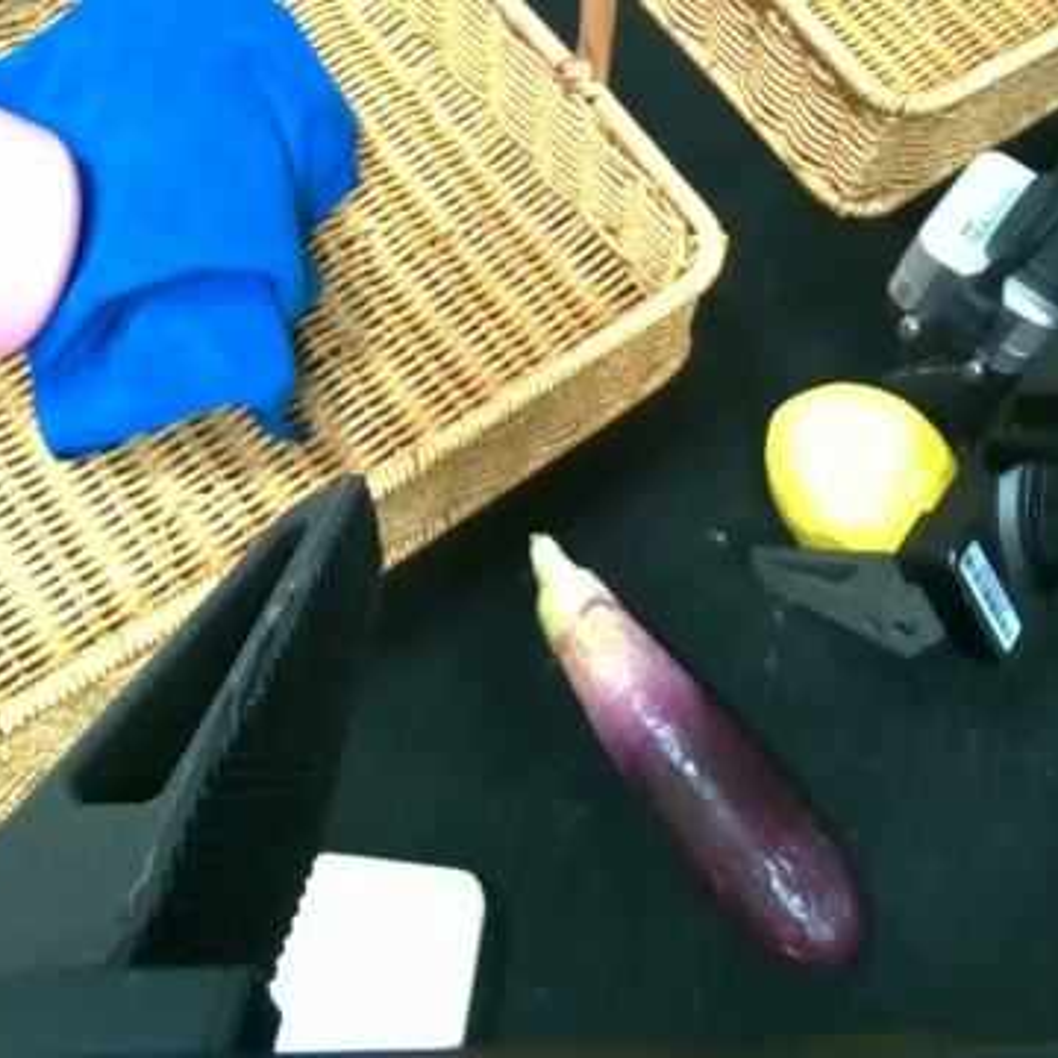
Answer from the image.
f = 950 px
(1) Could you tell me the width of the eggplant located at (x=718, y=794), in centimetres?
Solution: About 3.8 cm.
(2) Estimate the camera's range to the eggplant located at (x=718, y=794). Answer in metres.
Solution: I'd say 0.299 m.
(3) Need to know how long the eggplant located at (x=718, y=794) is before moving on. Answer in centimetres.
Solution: It's 17.0 cm long.
